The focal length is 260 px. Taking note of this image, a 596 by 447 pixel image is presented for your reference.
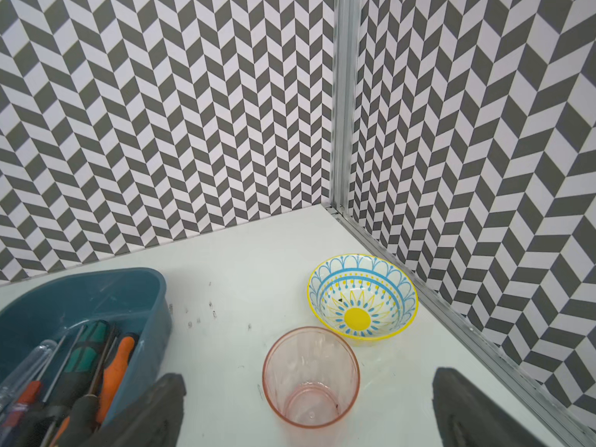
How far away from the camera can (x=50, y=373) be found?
0.268 metres

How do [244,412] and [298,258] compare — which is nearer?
[244,412]

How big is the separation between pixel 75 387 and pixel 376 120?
0.518 metres

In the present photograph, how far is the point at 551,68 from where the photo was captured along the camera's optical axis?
235 mm

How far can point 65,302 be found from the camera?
1.012ft

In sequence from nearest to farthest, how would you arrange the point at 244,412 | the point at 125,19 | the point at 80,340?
the point at 244,412 < the point at 80,340 < the point at 125,19

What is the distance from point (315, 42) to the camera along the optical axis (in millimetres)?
461

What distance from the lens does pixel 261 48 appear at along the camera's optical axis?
1.414ft

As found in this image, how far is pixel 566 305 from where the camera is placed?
0.261m

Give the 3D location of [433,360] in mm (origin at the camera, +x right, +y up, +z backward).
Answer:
(148, -141, -285)

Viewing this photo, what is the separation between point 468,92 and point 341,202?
1.045 ft

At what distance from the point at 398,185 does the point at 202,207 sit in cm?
36.0

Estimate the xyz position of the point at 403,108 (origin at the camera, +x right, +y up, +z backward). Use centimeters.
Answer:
(15.7, 16.0, -39.4)

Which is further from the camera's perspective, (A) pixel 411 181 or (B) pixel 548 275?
(A) pixel 411 181

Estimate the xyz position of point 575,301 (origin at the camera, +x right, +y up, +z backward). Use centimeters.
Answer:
(26.6, -7.0, -25.4)

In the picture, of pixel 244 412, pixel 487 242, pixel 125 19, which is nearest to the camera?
pixel 244 412

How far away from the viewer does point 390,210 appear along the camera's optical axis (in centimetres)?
46.5

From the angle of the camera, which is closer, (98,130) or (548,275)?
(548,275)

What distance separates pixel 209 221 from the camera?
1.683 ft

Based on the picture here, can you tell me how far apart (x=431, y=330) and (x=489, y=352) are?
6.2 centimetres

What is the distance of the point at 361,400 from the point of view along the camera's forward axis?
0.242 meters

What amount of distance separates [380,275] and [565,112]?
226 mm

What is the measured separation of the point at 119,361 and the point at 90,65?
14.56 inches
